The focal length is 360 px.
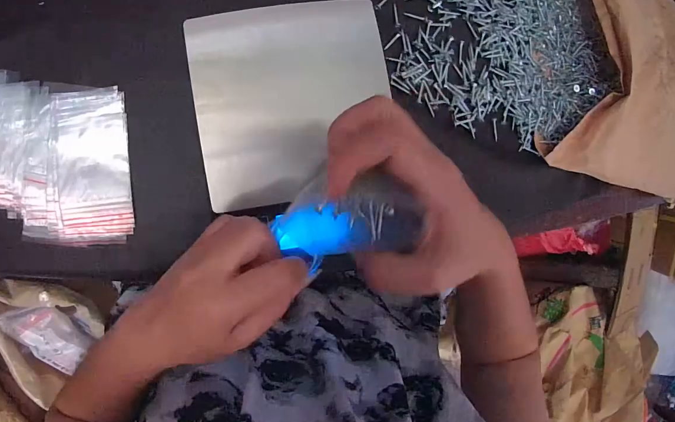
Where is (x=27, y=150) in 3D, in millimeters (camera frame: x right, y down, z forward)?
(-285, -54, 242)

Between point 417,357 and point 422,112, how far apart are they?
0.726ft

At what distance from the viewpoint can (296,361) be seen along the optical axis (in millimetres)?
283

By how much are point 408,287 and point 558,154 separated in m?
0.291

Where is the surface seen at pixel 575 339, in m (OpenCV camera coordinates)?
(0.505, 0.265, 0.595)

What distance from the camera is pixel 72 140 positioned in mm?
257

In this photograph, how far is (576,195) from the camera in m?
0.405

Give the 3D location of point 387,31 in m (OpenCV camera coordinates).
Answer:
(0.054, -0.167, 0.312)

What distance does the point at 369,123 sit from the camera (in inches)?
7.04

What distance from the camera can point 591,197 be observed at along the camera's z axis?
1.353 ft

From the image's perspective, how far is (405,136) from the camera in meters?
0.176

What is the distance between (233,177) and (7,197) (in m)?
0.301

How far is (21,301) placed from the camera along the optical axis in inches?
13.50

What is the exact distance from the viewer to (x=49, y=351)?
373 millimetres

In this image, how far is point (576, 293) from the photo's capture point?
0.610 m

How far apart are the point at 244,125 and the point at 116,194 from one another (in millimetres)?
240
